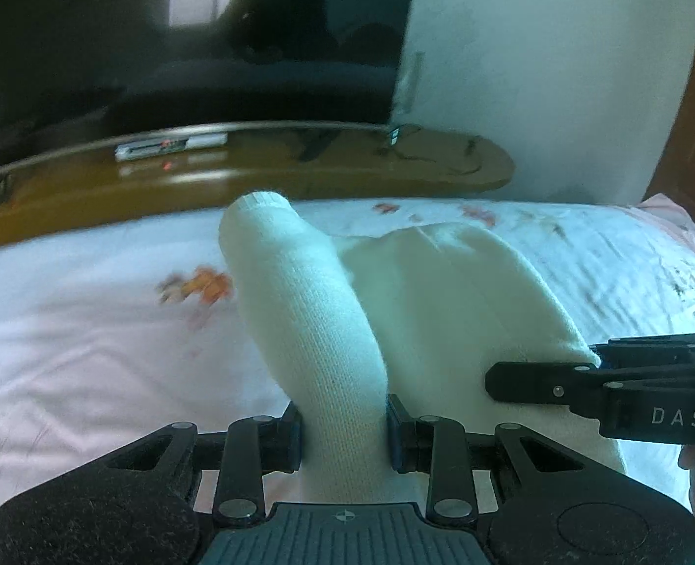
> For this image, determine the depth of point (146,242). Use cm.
35.4 centimeters.
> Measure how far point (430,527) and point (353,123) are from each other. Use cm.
86.9 centimeters.
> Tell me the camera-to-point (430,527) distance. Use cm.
5.5 centimeters.
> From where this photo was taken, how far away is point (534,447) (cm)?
8.4 centimeters.
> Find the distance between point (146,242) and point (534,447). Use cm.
39.1 centimeters.
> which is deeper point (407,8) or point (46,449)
Point (407,8).
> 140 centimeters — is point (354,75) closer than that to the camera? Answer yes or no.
Yes.
